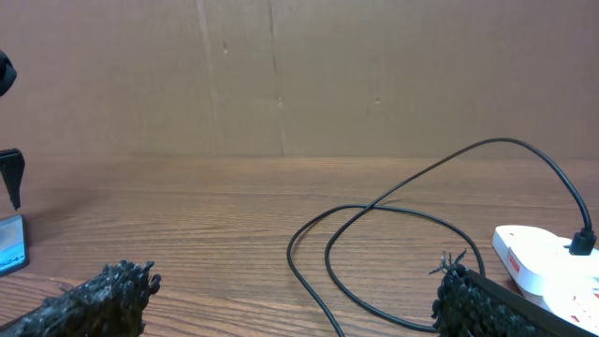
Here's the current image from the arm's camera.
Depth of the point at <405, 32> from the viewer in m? 0.523 m
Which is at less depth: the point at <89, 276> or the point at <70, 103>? the point at <89, 276>
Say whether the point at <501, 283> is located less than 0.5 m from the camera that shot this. yes
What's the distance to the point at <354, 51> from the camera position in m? 0.553 m
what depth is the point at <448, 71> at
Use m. 0.535 m
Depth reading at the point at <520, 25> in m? 0.485 m
